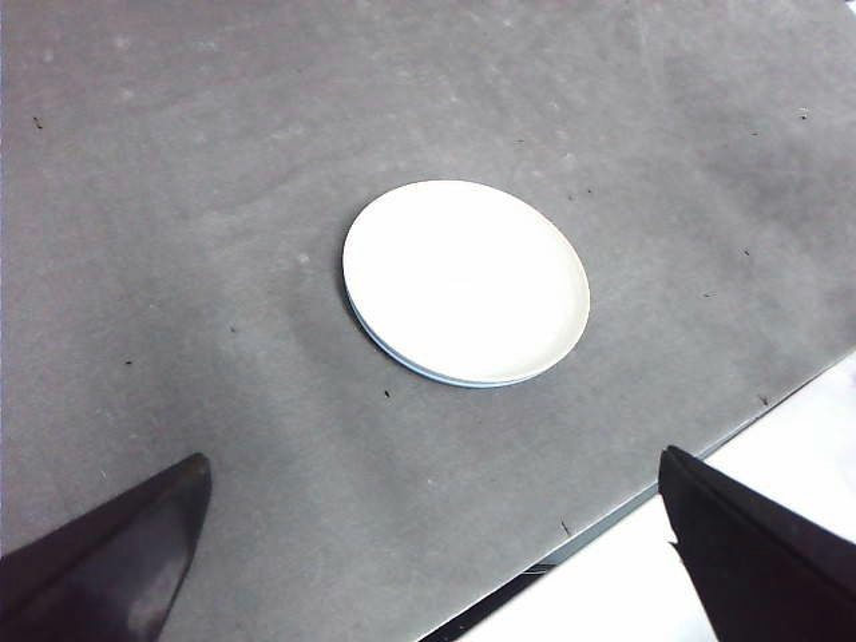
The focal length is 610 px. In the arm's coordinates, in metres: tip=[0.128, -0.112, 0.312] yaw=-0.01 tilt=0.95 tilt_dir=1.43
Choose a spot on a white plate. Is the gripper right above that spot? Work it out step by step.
White plate: at (466, 280)
Spot straight below the gripper: (357, 637)
Error right in the picture ≈ 0.072 m
Error up in the picture ≈ 0.266 m
Picture right, in the arm's axes = (cos(yaw), sin(yaw)) = (cos(-0.01), sin(-0.01)) = (1.000, -0.010)
Picture up, in the arm's axes = (-sin(yaw), cos(yaw)) = (0.010, 1.000)
Move = error right × picture right + error up × picture up = 0.072 × (1.000, -0.010) + 0.266 × (0.010, 1.000) = (0.075, 0.265) m
New position = tip + move = (0.128, -0.112) + (0.075, 0.265) = (0.203, 0.153) m
Distance to move = √(0.075² + 0.265²) = 0.275 m
Lined up (within 0.02 m)? 0.275 ≥ 0.02, so no
